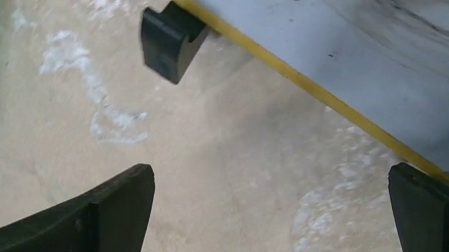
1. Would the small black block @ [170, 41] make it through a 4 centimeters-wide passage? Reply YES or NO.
YES
